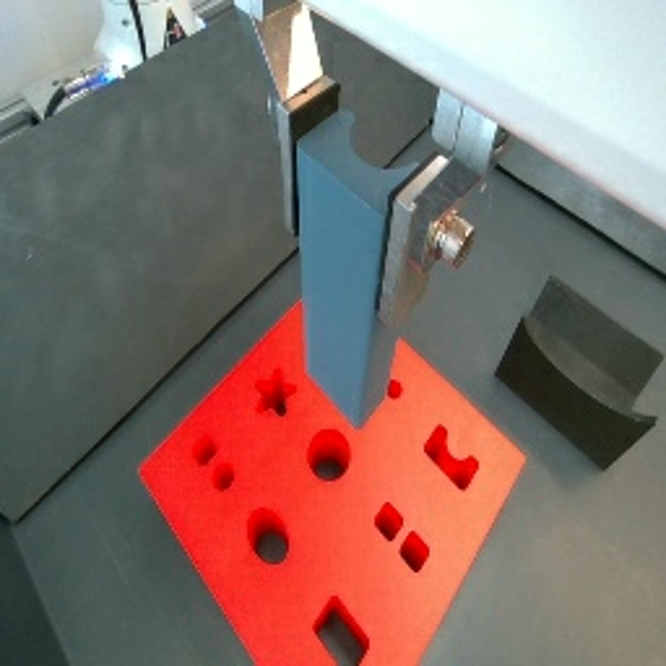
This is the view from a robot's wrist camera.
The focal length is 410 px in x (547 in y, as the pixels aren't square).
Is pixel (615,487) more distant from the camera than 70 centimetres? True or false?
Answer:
false
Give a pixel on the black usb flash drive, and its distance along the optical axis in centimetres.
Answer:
I can't tell, because I don't see any black usb flash drive.
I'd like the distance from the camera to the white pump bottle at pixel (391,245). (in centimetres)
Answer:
I can't see the white pump bottle here.
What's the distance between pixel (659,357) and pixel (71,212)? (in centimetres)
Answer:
Close to 57.2 centimetres.
